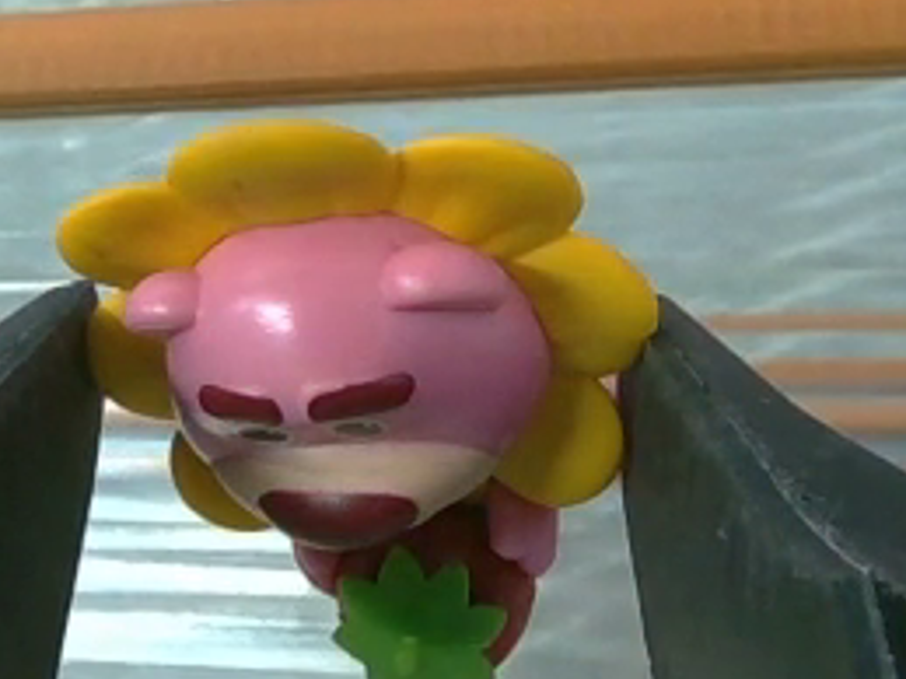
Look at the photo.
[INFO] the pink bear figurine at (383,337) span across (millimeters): 48
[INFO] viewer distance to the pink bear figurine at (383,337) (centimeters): 12
